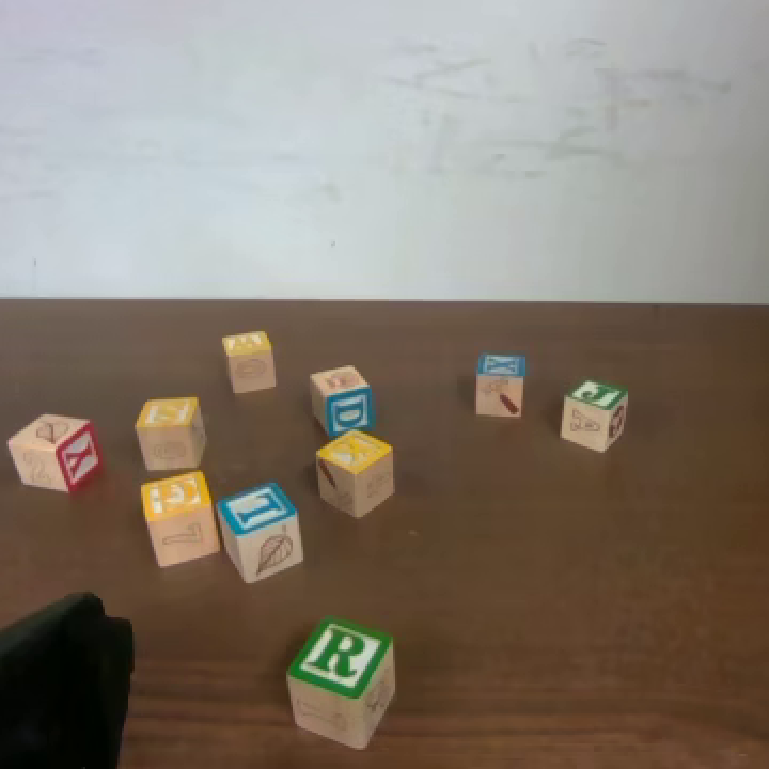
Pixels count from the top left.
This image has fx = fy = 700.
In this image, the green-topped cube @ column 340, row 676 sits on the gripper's left.
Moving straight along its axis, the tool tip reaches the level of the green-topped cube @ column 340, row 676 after 11.1 centimeters.
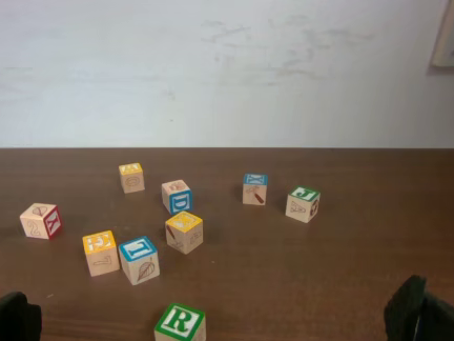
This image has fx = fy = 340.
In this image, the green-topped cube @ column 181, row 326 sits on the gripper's left.
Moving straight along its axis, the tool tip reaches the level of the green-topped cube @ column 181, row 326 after 11.7 centimeters.
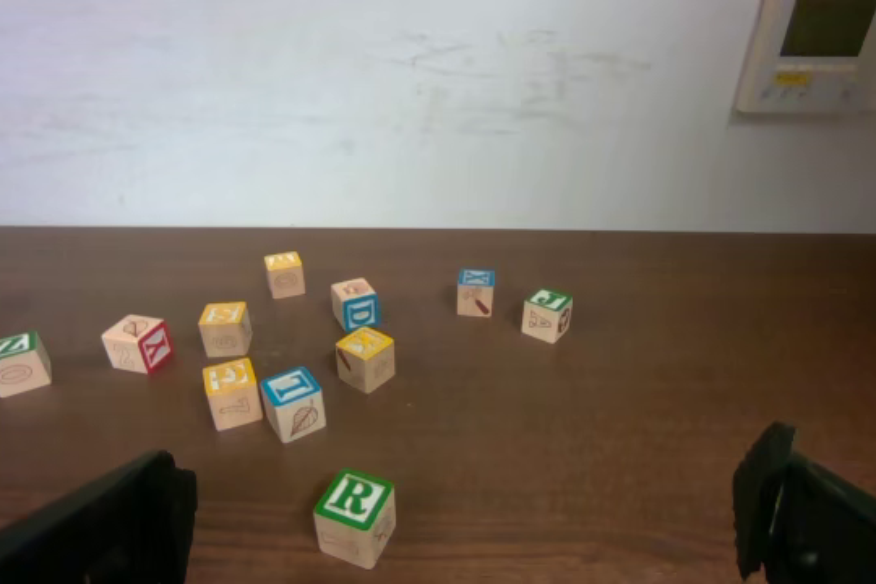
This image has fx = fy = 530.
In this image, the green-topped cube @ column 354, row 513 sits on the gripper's left.
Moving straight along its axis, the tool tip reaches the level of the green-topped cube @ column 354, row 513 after 11.1 centimeters.
